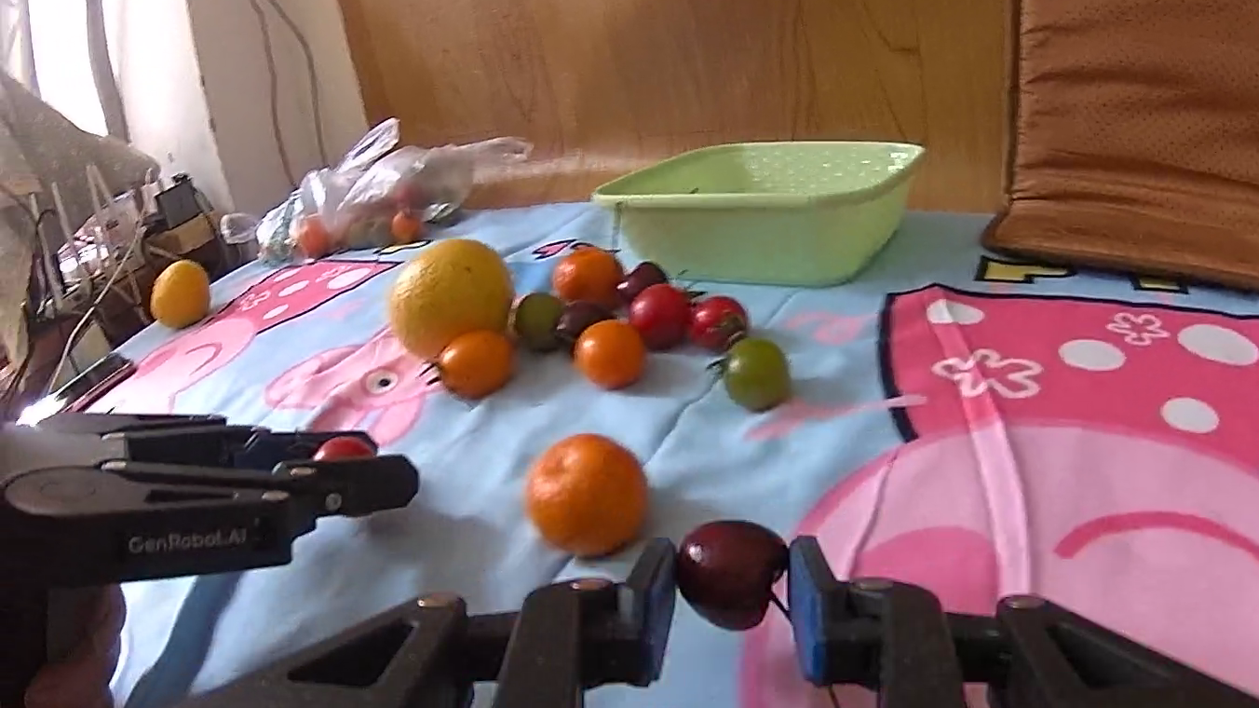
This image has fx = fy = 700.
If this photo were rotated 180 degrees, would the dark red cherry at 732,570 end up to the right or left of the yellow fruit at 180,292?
Left.
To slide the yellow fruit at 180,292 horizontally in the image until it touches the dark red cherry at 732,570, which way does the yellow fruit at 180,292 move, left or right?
Right.
